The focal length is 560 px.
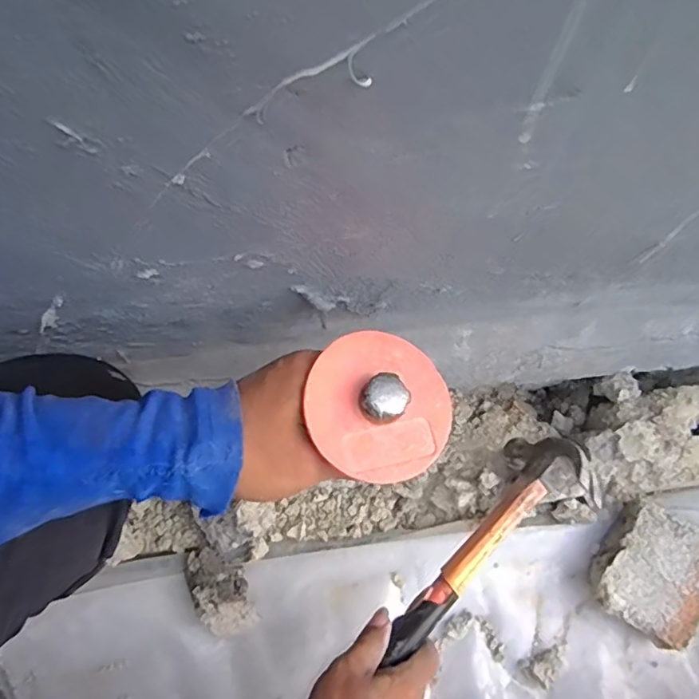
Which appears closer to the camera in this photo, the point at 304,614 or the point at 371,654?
the point at 371,654

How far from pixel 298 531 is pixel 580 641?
292 millimetres

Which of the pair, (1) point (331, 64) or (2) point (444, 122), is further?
(2) point (444, 122)

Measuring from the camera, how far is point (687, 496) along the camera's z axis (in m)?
0.579

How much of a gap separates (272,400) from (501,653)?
16.43 inches

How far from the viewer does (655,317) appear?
1.380 feet

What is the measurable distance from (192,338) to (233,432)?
12.3 centimetres

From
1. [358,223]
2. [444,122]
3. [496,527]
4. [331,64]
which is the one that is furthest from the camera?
[496,527]

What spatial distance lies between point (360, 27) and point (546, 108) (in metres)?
0.075

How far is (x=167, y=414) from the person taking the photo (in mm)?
270

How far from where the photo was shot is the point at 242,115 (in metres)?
0.175

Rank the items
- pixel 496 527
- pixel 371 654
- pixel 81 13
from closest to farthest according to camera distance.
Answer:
pixel 81 13 → pixel 371 654 → pixel 496 527

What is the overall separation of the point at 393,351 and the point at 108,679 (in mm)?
461

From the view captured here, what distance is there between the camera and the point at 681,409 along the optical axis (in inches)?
21.65

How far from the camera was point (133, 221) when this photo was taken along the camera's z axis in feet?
0.738

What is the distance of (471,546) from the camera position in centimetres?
45.6

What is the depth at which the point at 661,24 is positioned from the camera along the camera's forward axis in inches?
6.39

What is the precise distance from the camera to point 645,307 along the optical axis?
1.343 feet

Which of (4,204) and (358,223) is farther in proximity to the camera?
(358,223)

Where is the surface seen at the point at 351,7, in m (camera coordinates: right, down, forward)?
(0.001, -0.087, 0.144)

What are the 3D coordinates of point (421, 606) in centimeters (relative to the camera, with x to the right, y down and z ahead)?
(5.5, 19.4, 42.6)

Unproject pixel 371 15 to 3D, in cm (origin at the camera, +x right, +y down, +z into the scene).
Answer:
(0.6, -8.7, 14.7)

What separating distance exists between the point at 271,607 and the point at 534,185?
468 mm
